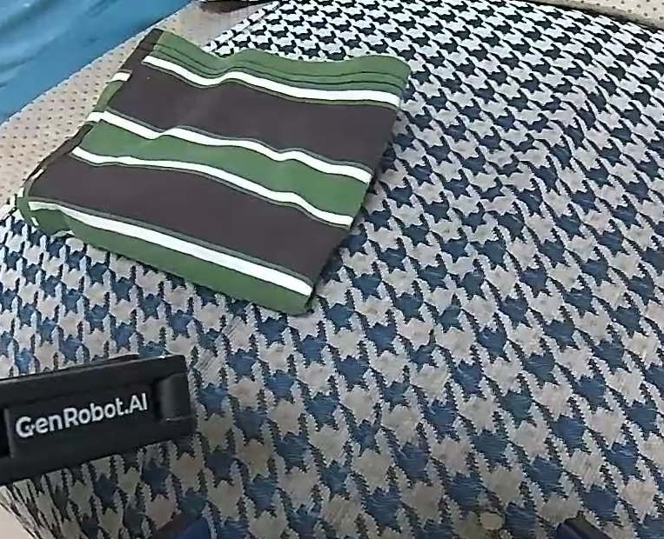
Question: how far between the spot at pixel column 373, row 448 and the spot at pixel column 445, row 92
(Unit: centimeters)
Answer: 25.8cm.

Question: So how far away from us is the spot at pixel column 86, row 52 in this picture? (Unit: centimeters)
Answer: 52.0cm.

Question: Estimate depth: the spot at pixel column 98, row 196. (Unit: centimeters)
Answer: 33.9cm.

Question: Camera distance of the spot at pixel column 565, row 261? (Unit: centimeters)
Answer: 29.9cm.

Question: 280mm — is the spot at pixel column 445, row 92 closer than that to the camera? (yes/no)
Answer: No.

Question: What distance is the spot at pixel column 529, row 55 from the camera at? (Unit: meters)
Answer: 0.427m.

